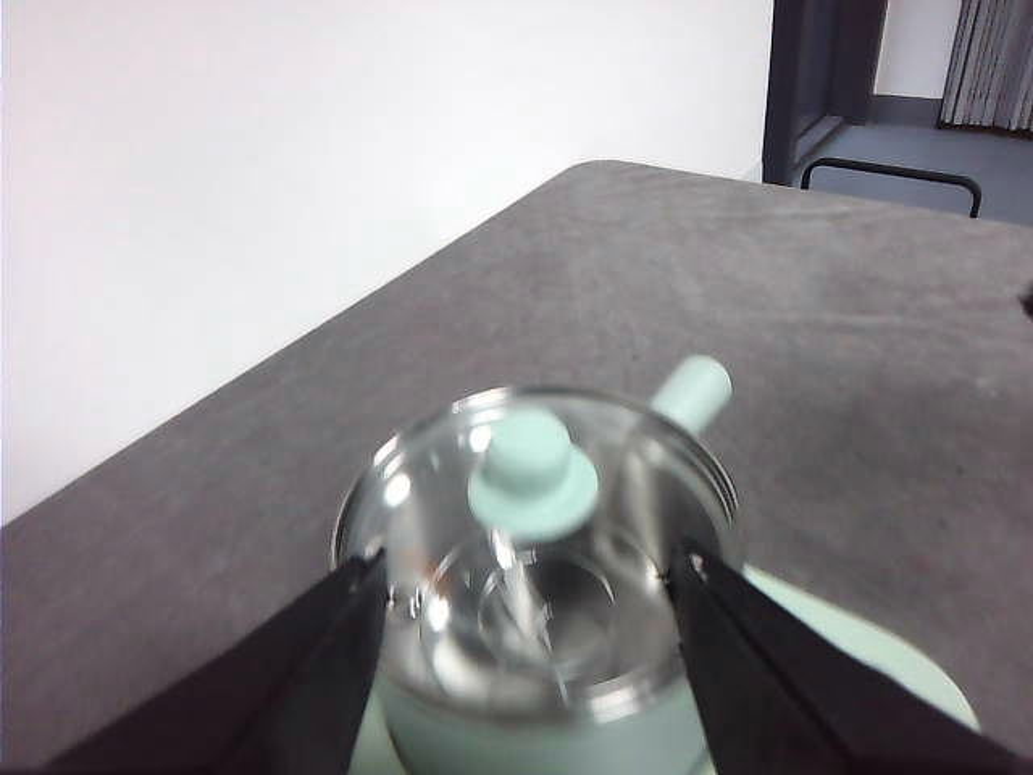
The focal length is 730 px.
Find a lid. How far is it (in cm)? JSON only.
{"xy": [528, 512], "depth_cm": 26.4}
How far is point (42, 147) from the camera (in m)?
0.480
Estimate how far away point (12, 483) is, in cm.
52.8
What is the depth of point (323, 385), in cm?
62.2
